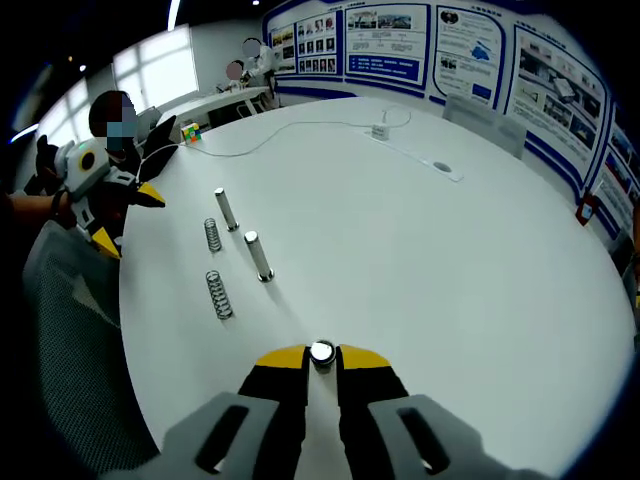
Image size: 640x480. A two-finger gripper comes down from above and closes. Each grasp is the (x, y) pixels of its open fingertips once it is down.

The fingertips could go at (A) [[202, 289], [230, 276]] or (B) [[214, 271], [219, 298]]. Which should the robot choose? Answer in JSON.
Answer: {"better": "A", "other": "finger_hits_object"}

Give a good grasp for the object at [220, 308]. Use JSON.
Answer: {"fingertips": [[204, 302], [235, 286]]}

